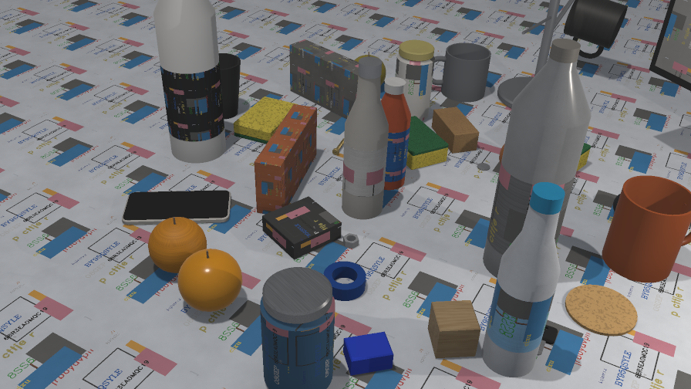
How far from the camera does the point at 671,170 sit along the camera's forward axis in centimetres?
112.4

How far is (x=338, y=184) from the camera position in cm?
106.0

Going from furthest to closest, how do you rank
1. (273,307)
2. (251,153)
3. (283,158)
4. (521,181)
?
(251,153)
(283,158)
(521,181)
(273,307)

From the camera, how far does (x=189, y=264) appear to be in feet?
2.63

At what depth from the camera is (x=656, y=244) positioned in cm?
86.0

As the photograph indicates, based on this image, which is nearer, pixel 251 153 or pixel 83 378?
pixel 83 378

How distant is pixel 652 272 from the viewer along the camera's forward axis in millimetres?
887

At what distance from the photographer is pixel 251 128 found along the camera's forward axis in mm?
1143

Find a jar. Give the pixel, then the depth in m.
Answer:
(298, 329), 0.659 m

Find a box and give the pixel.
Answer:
[285, 159]

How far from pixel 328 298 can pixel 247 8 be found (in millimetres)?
1152

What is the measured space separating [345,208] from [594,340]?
37.8cm

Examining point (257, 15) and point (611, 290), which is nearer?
point (611, 290)

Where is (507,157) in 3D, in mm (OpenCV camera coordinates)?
(191, -43, 814)

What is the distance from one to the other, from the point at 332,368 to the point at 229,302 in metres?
0.15

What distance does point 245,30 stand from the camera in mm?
1548

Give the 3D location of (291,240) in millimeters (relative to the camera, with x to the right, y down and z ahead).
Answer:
(-71, 60, 901)

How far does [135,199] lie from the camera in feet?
3.27

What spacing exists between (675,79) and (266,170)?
2.127 feet
